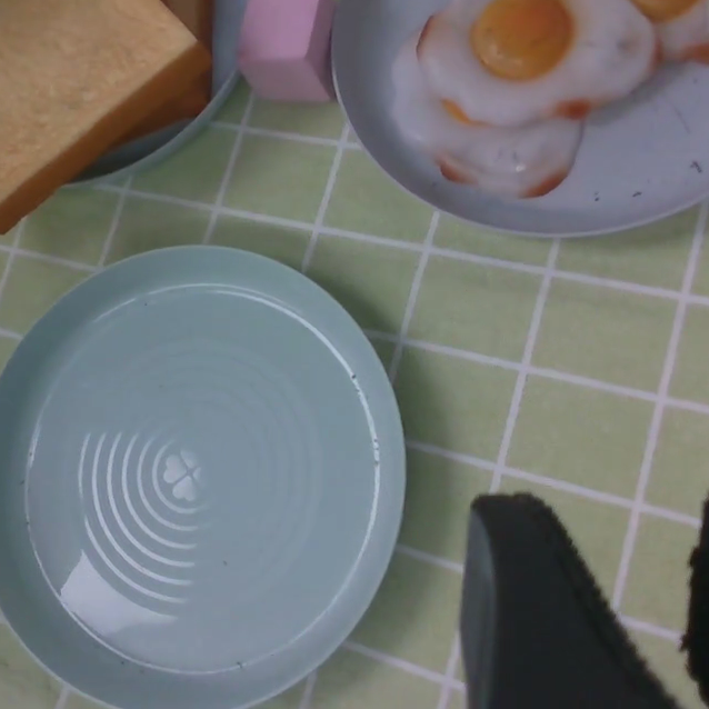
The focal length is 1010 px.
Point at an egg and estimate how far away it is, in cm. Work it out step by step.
Location: (537, 49)
Opposite edges: (418, 55), (652, 30)
Apparent size = √((652 - 418)² + (55 - 30)²) = 235 px
Physical size ≈ 8.8 cm
Depth = focal length × physical size / apparent size = 1010 × 8.8 / 235 = 37.8 cm
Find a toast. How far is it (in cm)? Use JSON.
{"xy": [68, 55], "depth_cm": 43.9}
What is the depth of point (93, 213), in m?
0.474
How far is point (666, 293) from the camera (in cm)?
37.4
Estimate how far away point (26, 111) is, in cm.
43.8
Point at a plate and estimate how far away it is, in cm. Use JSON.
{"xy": [191, 457], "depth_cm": 42.3}
